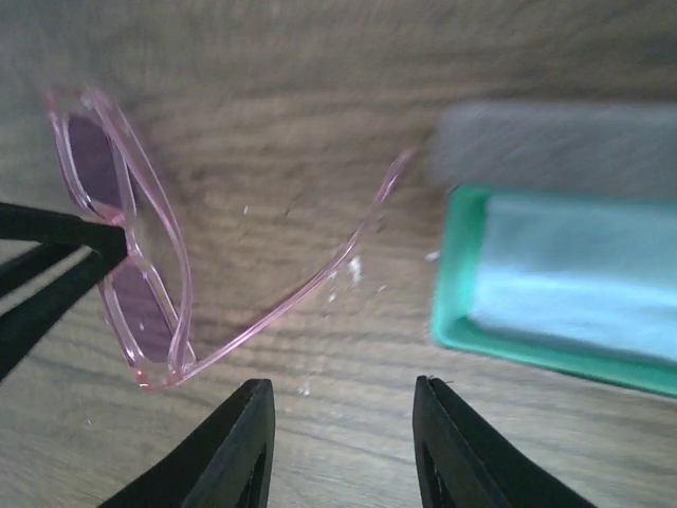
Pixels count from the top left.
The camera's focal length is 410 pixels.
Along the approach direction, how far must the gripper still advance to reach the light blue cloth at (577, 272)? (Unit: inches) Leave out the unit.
2.6
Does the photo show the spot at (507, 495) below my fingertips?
yes
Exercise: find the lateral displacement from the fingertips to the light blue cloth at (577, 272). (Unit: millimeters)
right 88
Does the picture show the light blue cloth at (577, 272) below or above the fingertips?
above
